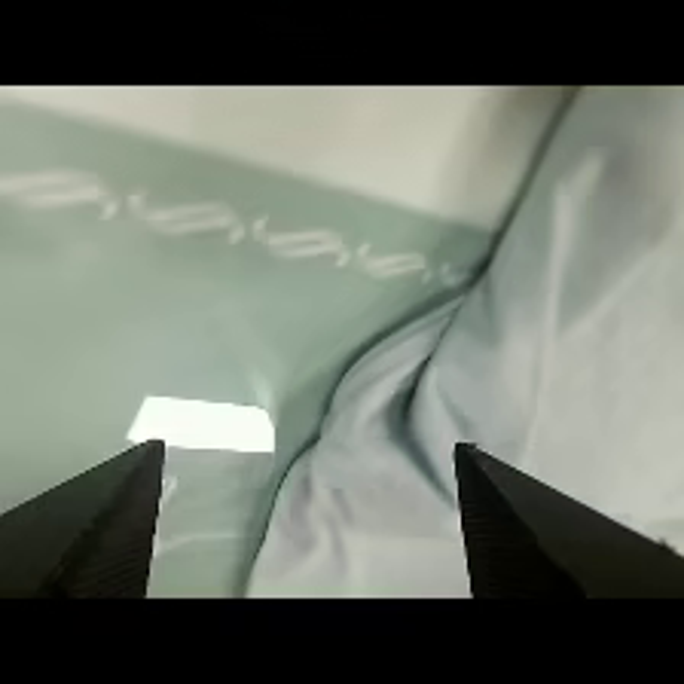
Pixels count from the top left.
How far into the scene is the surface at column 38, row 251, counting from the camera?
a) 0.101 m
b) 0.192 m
b)
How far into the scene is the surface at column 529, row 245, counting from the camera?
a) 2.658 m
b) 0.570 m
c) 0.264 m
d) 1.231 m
c)
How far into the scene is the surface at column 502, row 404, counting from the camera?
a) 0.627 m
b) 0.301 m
b)
